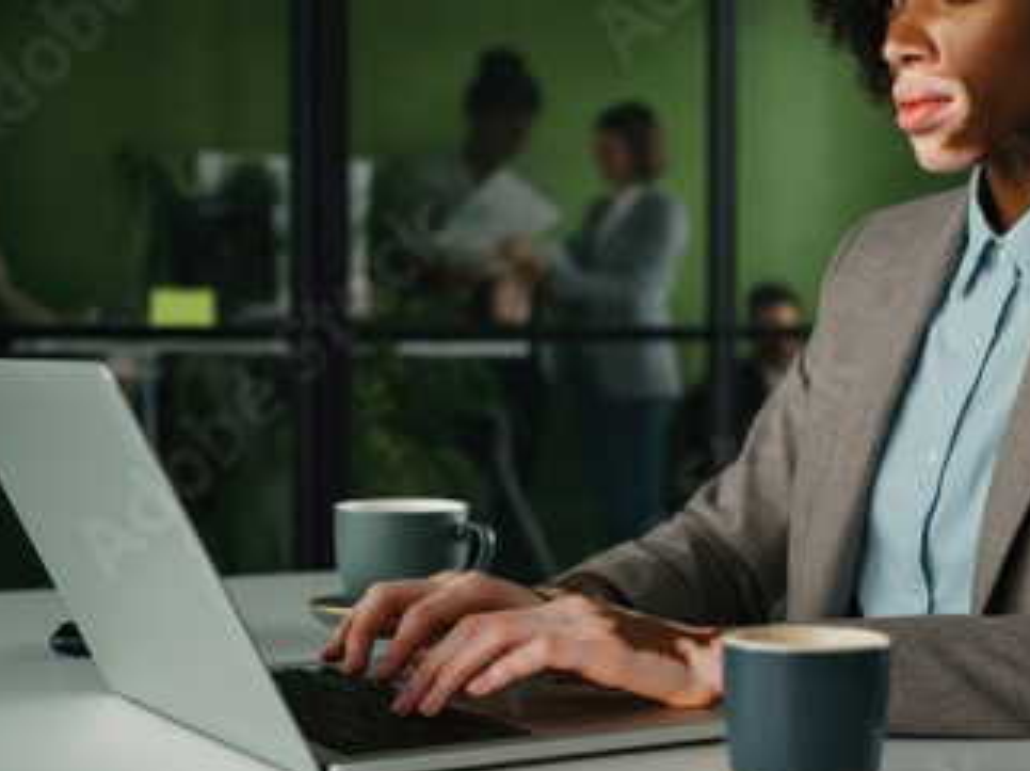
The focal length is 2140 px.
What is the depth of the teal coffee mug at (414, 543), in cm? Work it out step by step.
Opposite edges: (336, 570), (494, 532)
Real size ~ 12.9 cm
Apparent size = sqrt((494 - 336)**2 + (570 - 532)**2) = 163 px
Distance from the camera = focal length * real size / apparent size = 2140 * 12.9 / 163 = 169.4 cm
